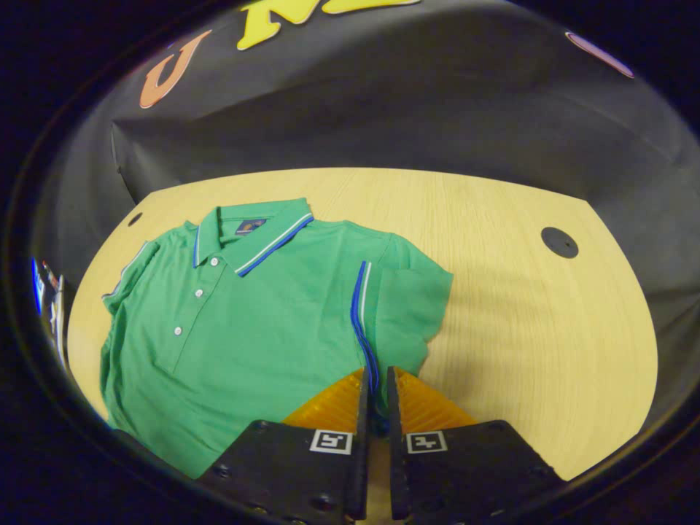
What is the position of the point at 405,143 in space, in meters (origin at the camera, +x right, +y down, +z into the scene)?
(0.082, -0.216, 0.320)

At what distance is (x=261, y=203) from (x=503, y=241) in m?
0.296

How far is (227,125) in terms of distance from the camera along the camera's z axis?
0.360 meters

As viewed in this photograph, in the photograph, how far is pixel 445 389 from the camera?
12.6 centimetres

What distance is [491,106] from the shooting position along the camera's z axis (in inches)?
8.21

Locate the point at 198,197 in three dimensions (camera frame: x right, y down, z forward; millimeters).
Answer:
(-295, -139, 362)

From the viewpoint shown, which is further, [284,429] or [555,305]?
[555,305]

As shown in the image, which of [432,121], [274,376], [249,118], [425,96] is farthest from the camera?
[249,118]

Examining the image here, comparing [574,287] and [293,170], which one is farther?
[293,170]

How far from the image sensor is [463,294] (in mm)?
173

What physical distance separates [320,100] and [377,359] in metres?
0.403

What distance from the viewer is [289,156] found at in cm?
40.9

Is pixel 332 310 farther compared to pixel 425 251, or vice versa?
pixel 425 251

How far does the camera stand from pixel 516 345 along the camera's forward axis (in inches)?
5.27

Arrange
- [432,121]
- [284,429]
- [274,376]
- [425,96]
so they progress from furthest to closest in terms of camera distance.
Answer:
[432,121] → [425,96] → [274,376] → [284,429]

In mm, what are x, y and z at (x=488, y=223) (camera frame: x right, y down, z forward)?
(152, -51, 225)

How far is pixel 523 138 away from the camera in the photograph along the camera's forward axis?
0.227 metres

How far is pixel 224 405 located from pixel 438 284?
20.5 centimetres

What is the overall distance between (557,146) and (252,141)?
552 millimetres

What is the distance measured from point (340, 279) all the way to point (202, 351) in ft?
0.458

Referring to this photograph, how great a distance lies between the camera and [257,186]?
0.344 meters

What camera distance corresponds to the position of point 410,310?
0.163 m

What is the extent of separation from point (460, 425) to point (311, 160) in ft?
1.526
